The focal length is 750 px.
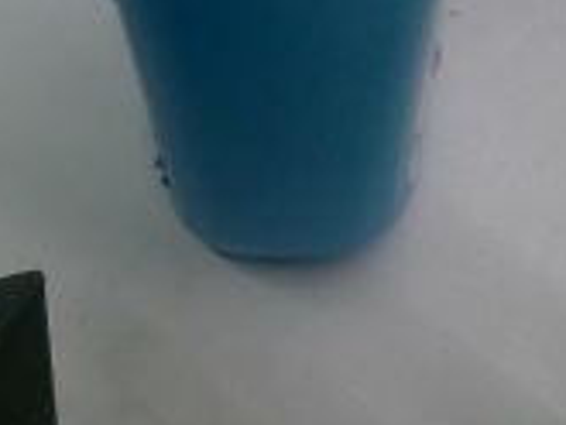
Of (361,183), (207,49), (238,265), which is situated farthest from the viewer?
(238,265)

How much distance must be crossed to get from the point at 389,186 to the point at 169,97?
41 millimetres

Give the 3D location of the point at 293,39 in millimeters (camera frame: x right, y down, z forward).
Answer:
(1, -21, 91)

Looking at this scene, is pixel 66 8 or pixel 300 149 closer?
pixel 300 149

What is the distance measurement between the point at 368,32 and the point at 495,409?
0.067m

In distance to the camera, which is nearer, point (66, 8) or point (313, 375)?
point (313, 375)

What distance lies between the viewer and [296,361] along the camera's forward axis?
0.129 m

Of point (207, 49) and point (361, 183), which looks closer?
point (207, 49)

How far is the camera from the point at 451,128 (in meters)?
0.152

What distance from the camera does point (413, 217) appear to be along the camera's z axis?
0.142 m

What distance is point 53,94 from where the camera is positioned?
16.0cm

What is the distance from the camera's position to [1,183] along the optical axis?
15.0 cm

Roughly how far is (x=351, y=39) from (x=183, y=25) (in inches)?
0.81

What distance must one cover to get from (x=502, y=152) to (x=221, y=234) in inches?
2.33

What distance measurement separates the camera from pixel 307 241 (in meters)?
0.127

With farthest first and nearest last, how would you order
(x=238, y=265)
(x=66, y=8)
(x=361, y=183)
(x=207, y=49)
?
(x=66, y=8) → (x=238, y=265) → (x=361, y=183) → (x=207, y=49)

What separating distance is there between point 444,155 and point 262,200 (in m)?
0.048

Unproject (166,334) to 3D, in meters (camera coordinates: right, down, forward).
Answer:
(-0.021, 0.022, 0.132)

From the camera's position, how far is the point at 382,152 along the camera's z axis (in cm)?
11.4

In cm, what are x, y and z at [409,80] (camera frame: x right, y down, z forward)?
(1.8, -1.9, 10.8)

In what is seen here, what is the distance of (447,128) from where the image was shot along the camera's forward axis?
0.152m

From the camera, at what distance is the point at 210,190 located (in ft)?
0.387
